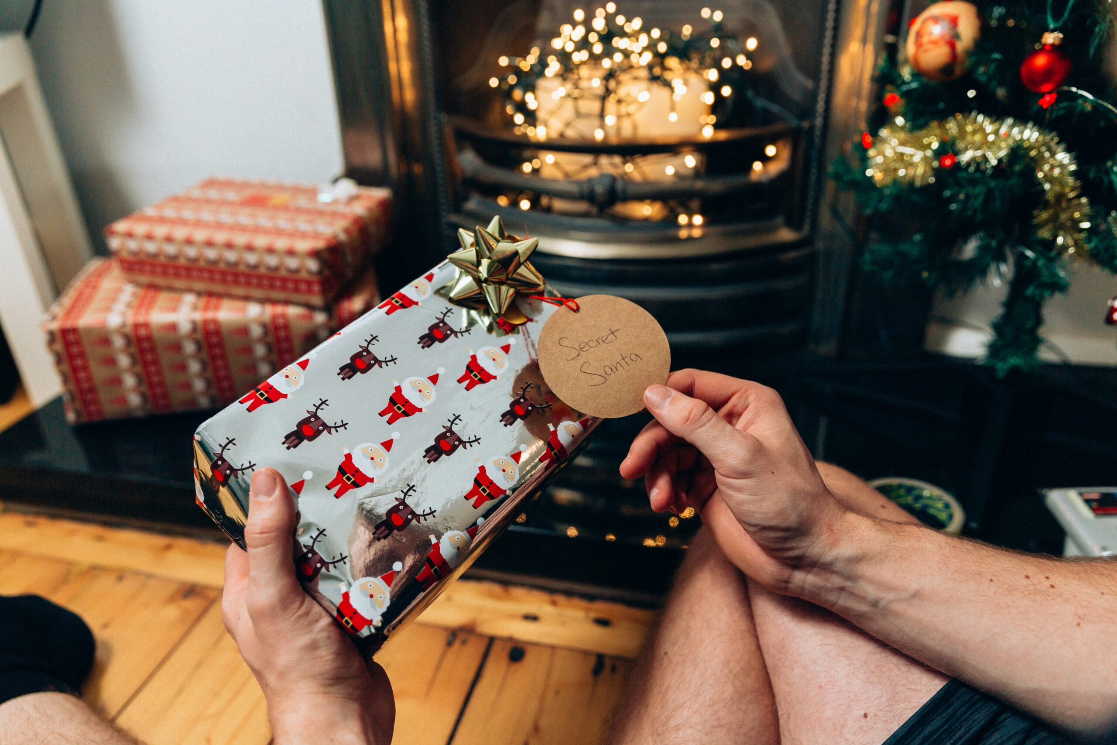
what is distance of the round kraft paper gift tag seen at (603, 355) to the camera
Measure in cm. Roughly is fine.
~42 cm
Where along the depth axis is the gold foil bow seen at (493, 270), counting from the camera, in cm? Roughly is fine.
~43 cm
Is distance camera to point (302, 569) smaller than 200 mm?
no
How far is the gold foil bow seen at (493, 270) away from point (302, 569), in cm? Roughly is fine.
~17 cm
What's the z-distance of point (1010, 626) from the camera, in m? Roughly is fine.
~0.38 m
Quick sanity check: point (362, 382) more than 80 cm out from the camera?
no
